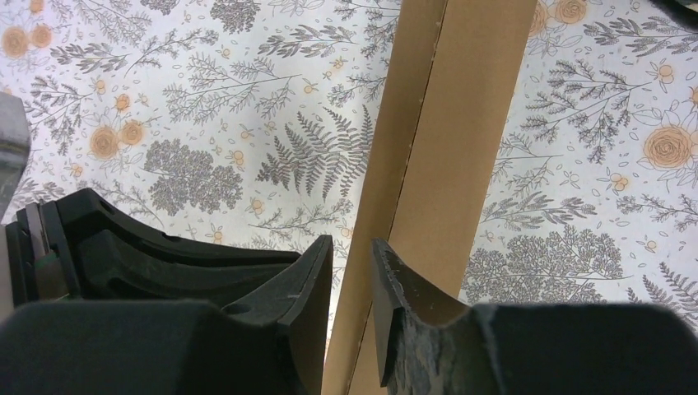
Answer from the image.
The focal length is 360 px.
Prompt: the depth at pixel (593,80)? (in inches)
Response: 13.4 in

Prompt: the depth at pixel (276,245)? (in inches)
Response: 15.8 in

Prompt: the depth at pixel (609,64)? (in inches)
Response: 13.3 in

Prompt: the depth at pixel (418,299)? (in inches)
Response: 3.2 in

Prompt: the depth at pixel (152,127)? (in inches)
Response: 16.6 in

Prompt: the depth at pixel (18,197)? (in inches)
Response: 18.0 in

